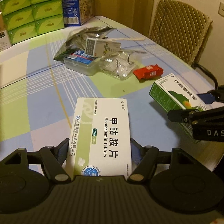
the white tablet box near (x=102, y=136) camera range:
14 centimeters.
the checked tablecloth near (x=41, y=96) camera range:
23 centimeters.
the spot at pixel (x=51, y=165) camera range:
7 centimeters.
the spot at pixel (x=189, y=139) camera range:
19 centimeters.
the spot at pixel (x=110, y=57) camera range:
29 centimeters.
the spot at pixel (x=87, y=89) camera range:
25 centimeters.
